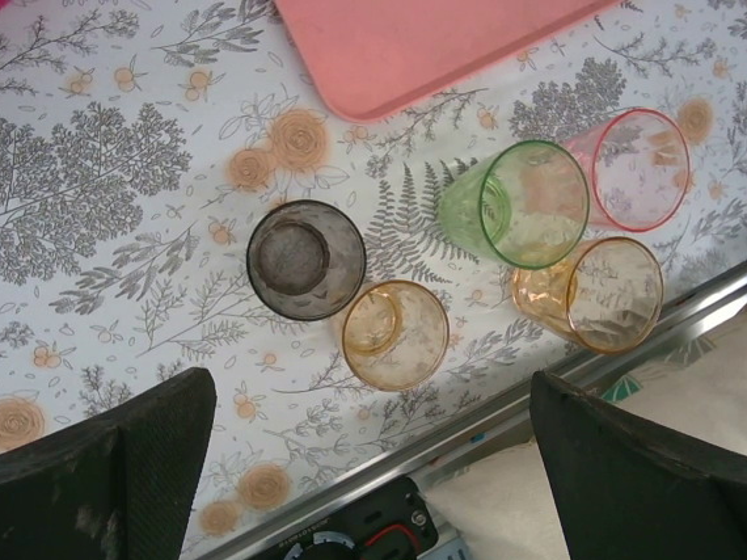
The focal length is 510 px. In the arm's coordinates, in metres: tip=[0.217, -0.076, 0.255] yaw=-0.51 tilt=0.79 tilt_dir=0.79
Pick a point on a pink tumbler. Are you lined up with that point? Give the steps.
Pink tumbler: at (633, 171)
Spot straight below the gripper: (297, 315)
Error right in the image ~ 0.283 m
Error up in the image ~ 0.107 m
Image right, in the arm's axes = (cos(yaw), sin(yaw)) = (cos(-0.51), sin(-0.51)) = (0.873, -0.488)
Image up, in the arm's axes = (-sin(yaw), cos(yaw)) = (0.488, 0.873)
Move = error right * image right + error up * image up = 0.283 * (0.873, -0.488) + 0.107 * (0.488, 0.873) = (0.299, -0.045) m
New position = tip + move = (0.217, -0.076) + (0.299, -0.045) = (0.516, -0.121) m
Distance to move = sqrt(0.299**2 + (-0.045)**2) = 0.302 m
Lined up (within 0.02 m)? 0.302 >= 0.02, so no
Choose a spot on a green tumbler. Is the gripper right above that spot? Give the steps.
Green tumbler: at (520, 205)
Spot straight below the gripper: (297, 315)
Error right in the image ~ 0.190 m
Error up in the image ~ 0.078 m
Image right, in the arm's axes = (cos(yaw), sin(yaw)) = (cos(-0.51), sin(-0.51)) = (0.873, -0.488)
Image up, in the arm's axes = (-sin(yaw), cos(yaw)) = (0.488, 0.873)
Move = error right * image right + error up * image up = 0.190 * (0.873, -0.488) + 0.078 * (0.488, 0.873) = (0.204, -0.025) m
New position = tip + move = (0.217, -0.076) + (0.204, -0.025) = (0.421, -0.101) m
Distance to move = sqrt(0.204**2 + (-0.025)**2) = 0.206 m
Lined up (within 0.02 m)? 0.206 >= 0.02, so no
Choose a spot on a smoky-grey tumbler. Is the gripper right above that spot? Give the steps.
Smoky-grey tumbler: at (306, 259)
Spot straight below the gripper: (297, 315)
Error right in the image ~ 0.015 m
Error up in the image ~ 0.035 m
Image right, in the arm's axes = (cos(yaw), sin(yaw)) = (cos(-0.51), sin(-0.51)) = (0.873, -0.488)
Image up, in the arm's axes = (-sin(yaw), cos(yaw)) = (0.488, 0.873)
Move = error right * image right + error up * image up = 0.015 * (0.873, -0.488) + 0.035 * (0.488, 0.873) = (0.030, 0.023) m
New position = tip + move = (0.217, -0.076) + (0.030, 0.023) = (0.247, -0.053) m
Distance to move = sqrt(0.030**2 + 0.023**2) = 0.038 m
Lined up (within 0.02 m)? 0.038 >= 0.02, so no
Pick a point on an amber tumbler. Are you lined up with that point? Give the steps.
Amber tumbler: at (395, 335)
Spot straight below the gripper: (297, 315)
Error right in the image ~ 0.079 m
Error up in the image ~ -0.022 m
Image right, in the arm's axes = (cos(yaw), sin(yaw)) = (cos(-0.51), sin(-0.51)) = (0.873, -0.488)
Image up, in the arm's axes = (-sin(yaw), cos(yaw)) = (0.488, 0.873)
Move = error right * image right + error up * image up = 0.079 * (0.873, -0.488) + (-0.022) * (0.488, 0.873) = (0.058, -0.058) m
New position = tip + move = (0.217, -0.076) + (0.058, -0.058) = (0.275, -0.134) m
Distance to move = sqrt(0.058**2 + (-0.058)**2) = 0.082 m
Lined up (within 0.02 m)? 0.082 >= 0.02, so no
